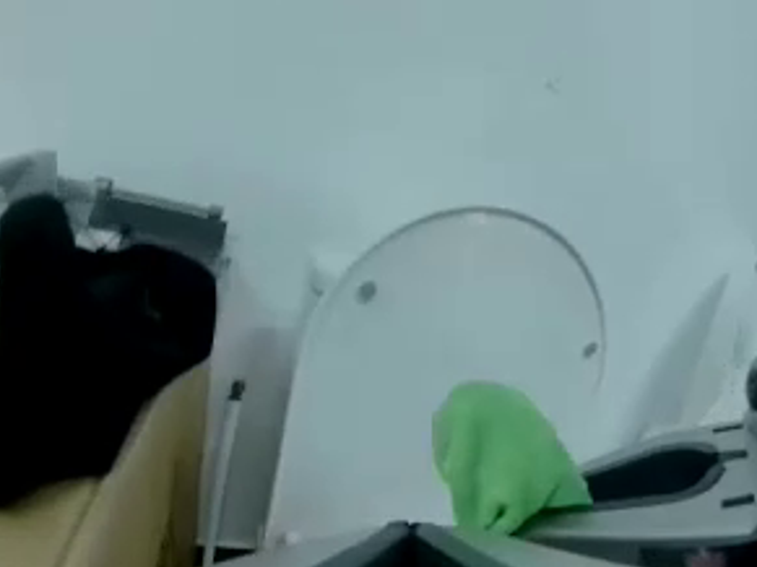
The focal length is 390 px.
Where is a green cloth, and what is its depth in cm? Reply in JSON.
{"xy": [508, 469], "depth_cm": 16.4}
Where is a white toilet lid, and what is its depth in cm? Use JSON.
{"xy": [472, 292], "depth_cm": 37.2}
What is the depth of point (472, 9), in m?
0.470
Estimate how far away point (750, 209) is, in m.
0.757
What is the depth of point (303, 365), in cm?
34.1
